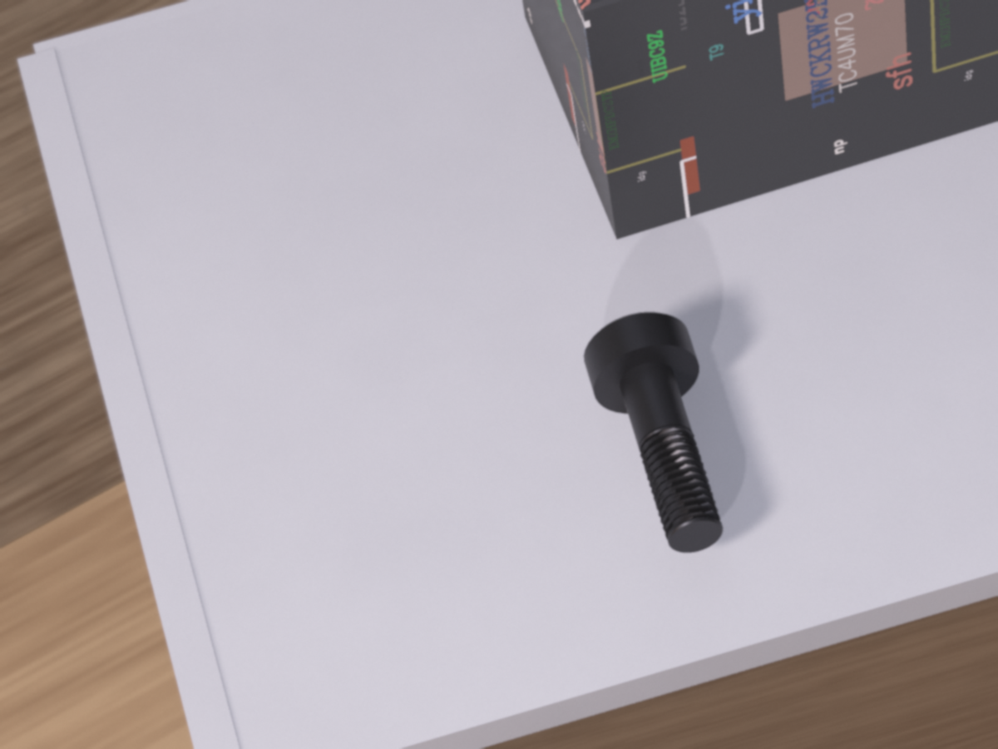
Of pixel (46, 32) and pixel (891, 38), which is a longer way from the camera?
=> Pixel (46, 32)
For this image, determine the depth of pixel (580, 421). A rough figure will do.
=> 79 centimeters
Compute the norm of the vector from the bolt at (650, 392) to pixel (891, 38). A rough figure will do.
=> 9 centimeters
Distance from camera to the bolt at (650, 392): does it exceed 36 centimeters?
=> Yes
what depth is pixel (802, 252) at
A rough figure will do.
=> 80 centimeters
